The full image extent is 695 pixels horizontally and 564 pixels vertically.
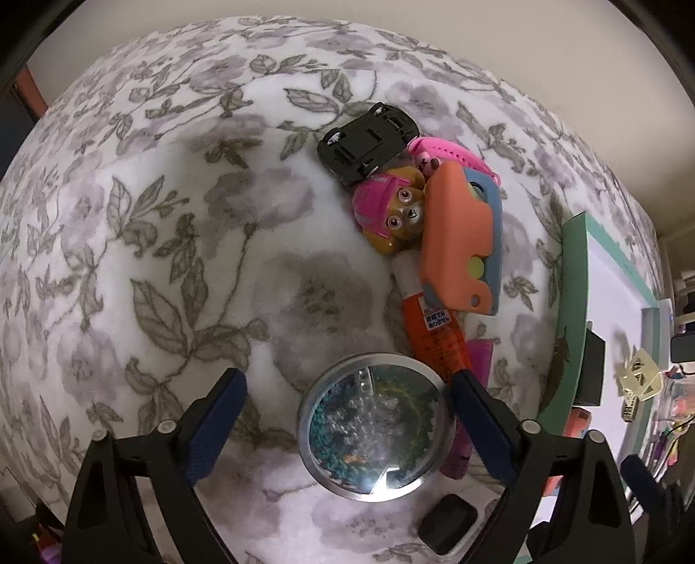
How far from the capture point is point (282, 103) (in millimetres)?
163

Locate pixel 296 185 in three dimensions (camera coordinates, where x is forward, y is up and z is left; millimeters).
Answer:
(149, 68, 30)

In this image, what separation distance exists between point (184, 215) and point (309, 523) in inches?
7.77

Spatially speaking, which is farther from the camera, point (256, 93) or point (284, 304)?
point (256, 93)

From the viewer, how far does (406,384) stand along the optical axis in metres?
0.108

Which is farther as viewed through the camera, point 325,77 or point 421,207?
point 325,77

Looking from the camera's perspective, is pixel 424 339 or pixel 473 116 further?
pixel 473 116

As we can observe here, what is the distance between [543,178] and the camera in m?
0.181

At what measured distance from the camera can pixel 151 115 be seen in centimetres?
15.0

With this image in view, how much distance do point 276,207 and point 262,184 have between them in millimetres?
20

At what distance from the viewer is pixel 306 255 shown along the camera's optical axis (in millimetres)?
141

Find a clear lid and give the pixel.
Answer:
(374,427)

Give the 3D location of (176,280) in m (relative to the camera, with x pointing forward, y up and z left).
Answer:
(0.129, 0.010, 0.097)

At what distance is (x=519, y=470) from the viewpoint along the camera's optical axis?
1.94 inches

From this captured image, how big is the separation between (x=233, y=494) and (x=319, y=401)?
0.087 metres

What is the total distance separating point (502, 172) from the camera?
0.174 metres

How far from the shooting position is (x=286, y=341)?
0.132 m

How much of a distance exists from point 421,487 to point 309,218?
0.171m
